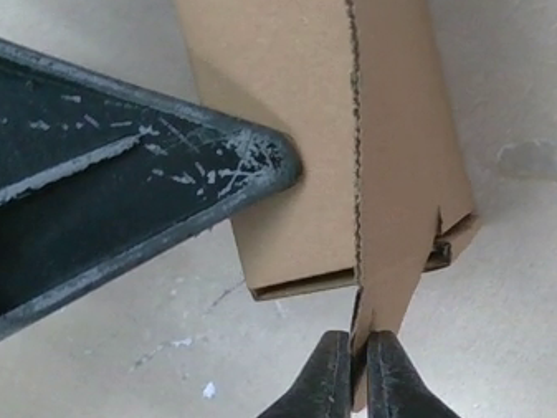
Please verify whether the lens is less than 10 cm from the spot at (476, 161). Nope
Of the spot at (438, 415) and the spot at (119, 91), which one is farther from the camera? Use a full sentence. Of the spot at (119, 91) and the spot at (438, 415), the more remote from the camera is the spot at (119, 91).
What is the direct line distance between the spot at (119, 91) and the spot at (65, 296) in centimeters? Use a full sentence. A straight line from the spot at (119, 91) to the spot at (65, 296) would be 4.4 cm long.
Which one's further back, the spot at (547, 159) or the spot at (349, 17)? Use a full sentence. Given the spot at (547, 159) and the spot at (349, 17), the farther one from the lens is the spot at (547, 159).
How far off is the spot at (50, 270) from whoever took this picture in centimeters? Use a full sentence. The distance from the camera to the spot at (50, 270) is 15.4 cm.
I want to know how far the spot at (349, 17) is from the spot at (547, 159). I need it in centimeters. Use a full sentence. A string stretched from the spot at (349, 17) to the spot at (547, 159) would measure 11.2 cm.
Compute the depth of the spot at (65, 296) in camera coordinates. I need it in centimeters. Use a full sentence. The spot at (65, 296) is at a depth of 14.9 cm.
